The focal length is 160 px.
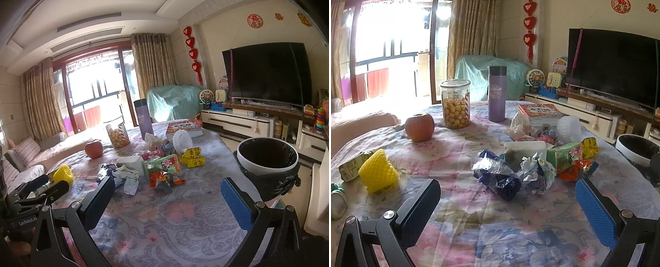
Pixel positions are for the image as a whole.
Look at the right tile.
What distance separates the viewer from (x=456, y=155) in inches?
16.16

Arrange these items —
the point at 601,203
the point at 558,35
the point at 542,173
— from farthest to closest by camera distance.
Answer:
the point at 558,35
the point at 542,173
the point at 601,203

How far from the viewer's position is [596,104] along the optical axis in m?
1.33

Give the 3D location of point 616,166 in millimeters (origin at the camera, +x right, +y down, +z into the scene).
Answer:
(307, 86, 335)

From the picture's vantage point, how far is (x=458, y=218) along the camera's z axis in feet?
0.78

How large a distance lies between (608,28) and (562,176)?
72.00 inches

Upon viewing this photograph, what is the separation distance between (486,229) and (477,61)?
2.20 meters

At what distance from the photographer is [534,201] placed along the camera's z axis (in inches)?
10.72

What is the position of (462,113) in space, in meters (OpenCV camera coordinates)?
(-0.111, -0.066, 0.544)

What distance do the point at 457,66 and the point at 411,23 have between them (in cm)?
150.4

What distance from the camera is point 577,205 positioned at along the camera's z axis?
251 mm

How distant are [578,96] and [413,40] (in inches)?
117.45

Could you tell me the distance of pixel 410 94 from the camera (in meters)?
2.94

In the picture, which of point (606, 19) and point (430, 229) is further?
point (606, 19)

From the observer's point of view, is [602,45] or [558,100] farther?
[558,100]

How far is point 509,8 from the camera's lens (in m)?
2.07

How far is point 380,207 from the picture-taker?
234 millimetres

